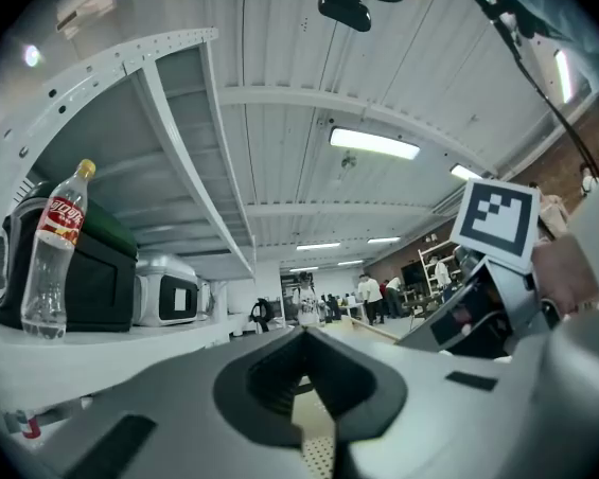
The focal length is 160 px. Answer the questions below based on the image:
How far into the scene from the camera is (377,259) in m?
5.010

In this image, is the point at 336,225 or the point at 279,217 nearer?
the point at 279,217

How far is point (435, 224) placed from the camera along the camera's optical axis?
13.354 ft

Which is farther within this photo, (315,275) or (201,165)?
(315,275)

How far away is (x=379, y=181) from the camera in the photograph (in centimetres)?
265.8

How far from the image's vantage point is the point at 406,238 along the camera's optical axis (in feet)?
15.192

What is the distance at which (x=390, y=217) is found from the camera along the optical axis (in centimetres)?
391.3

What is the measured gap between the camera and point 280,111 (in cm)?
144.5

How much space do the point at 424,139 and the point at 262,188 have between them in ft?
8.498

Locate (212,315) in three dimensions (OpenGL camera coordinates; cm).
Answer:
(-99.5, -84.8, -158.7)

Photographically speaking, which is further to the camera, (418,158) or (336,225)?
(336,225)

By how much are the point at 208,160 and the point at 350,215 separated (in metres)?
3.319

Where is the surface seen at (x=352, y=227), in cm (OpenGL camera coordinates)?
(143.7, 34.1, -421.3)

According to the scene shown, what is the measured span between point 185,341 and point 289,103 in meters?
1.720

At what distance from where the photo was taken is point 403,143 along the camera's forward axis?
1.476 metres

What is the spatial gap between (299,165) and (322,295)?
393.8 centimetres

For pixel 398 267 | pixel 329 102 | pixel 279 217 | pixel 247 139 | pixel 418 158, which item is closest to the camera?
pixel 329 102

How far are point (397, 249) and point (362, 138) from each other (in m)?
4.394

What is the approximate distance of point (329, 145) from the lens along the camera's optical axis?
1912 millimetres

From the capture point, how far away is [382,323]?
399.9cm

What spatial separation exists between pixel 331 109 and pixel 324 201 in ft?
5.747

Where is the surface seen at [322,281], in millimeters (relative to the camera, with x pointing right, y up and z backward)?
(736, -1329, -4922)

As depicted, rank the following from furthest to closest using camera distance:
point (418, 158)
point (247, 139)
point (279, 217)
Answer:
point (279, 217), point (418, 158), point (247, 139)
